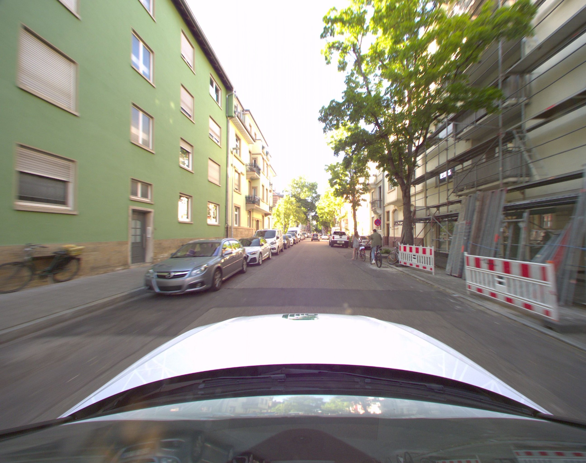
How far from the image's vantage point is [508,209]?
816cm

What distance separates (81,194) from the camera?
6855 millimetres

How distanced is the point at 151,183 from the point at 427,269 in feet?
40.5

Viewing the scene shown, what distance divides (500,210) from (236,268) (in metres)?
9.45

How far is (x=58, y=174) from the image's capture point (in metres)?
6.32

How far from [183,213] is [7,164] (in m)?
7.63

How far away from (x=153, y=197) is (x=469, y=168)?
14.0 m

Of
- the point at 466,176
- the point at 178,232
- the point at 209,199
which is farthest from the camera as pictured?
the point at 209,199

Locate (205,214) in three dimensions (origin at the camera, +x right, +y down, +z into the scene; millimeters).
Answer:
(-6094, -1039, 14552)

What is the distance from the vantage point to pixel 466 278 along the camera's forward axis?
19.1 feet

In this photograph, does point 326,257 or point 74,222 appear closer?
point 74,222

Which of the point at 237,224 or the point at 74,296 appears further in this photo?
the point at 237,224

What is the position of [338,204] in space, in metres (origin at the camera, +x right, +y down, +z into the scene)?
(7.57, -4.62, 40.18)

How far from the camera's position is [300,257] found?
1433 cm

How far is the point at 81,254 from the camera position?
21.3ft

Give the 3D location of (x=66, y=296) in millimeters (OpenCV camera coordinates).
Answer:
(-5407, 1542, 5141)

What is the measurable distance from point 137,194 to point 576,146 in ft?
46.7

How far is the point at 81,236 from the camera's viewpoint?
6.84m

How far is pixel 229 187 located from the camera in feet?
60.9

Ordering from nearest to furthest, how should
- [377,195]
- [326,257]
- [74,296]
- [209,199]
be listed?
1. [74,296]
2. [326,257]
3. [209,199]
4. [377,195]

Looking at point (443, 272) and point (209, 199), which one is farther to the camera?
point (209, 199)

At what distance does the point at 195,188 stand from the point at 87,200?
656 cm

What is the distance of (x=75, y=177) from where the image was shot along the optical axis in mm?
6727
